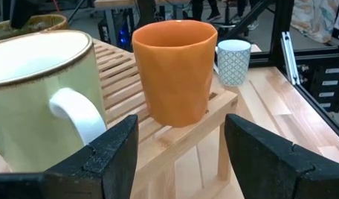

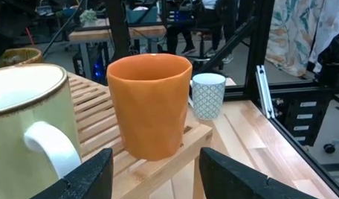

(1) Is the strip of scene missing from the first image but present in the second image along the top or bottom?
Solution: top
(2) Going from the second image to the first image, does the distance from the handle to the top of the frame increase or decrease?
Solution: decrease
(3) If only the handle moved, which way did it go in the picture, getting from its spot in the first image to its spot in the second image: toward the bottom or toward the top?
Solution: toward the bottom
